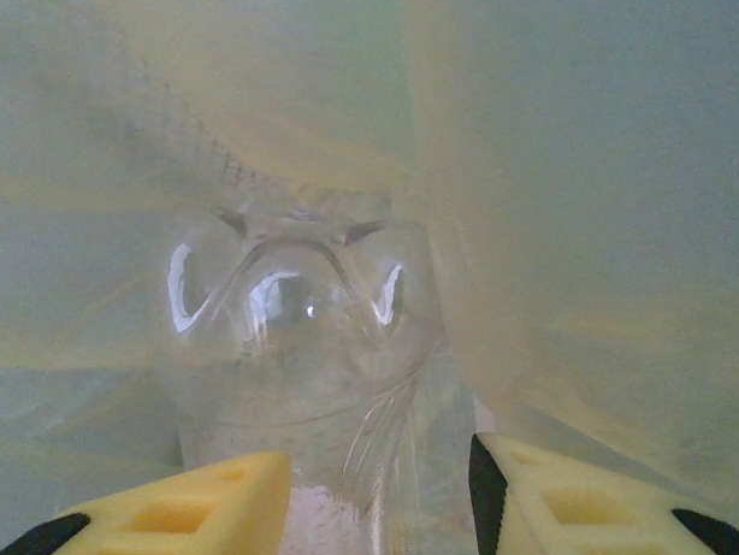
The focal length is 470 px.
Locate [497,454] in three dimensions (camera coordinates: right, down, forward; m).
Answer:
(0.022, 0.030, 0.080)

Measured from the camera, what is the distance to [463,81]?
26.3cm

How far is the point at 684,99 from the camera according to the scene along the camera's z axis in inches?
9.31

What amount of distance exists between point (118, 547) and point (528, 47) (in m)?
0.28

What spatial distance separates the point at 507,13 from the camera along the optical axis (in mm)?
267

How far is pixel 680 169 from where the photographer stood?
0.753ft

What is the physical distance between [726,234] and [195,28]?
276mm

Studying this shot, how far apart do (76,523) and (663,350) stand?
23.0 cm

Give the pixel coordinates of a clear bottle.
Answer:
(306,342)

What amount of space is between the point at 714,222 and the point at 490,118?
11.9 centimetres

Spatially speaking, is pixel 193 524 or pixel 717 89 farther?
pixel 717 89

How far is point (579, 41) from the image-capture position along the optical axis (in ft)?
0.83

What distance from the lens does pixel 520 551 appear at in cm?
6.1

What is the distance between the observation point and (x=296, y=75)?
0.878ft

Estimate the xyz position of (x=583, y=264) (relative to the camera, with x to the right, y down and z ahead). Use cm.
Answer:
(10.4, -0.6, 23.0)

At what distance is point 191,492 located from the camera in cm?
7.1

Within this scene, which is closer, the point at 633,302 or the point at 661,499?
the point at 661,499

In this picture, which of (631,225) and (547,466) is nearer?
(547,466)
